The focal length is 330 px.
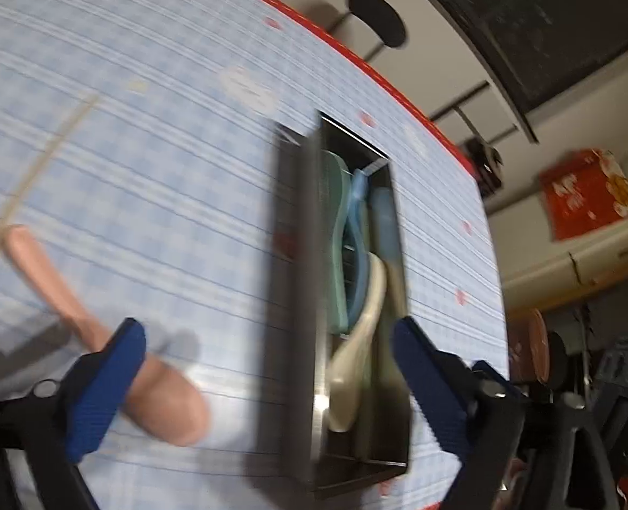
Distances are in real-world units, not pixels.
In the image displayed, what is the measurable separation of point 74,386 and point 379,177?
30.2 cm

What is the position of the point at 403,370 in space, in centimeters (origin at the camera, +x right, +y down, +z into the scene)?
(3.2, 4.0, 10.7)

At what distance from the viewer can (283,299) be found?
0.743 ft

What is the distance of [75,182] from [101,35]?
0.483 ft

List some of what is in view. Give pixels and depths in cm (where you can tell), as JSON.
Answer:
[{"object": "cloth", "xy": [163, 169], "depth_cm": 19.3}, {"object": "pink spoon", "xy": [142, 371]}, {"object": "tray", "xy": [299, 297], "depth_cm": 22.1}]

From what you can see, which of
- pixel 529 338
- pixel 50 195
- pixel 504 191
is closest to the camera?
pixel 50 195

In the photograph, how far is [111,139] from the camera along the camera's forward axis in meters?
0.17

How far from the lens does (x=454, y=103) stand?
1.33 meters

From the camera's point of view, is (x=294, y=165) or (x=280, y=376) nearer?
(x=280, y=376)

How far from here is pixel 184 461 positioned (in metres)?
0.14

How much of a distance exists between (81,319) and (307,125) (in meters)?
0.27

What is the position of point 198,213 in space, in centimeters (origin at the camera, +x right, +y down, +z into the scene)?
(-7.4, -2.7, 20.2)

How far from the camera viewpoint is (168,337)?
0.539 feet

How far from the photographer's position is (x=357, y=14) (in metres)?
0.86

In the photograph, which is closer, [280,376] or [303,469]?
[303,469]

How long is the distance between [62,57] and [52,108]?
5.4 centimetres

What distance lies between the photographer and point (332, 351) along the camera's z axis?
0.772 feet

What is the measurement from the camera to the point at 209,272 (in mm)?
195
